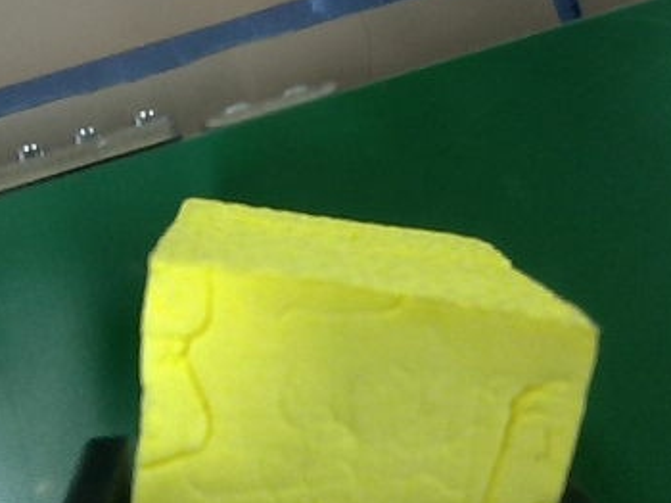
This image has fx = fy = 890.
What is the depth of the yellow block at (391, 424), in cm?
12.7
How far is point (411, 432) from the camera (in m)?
0.13
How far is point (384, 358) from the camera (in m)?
0.12
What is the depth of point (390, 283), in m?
0.13
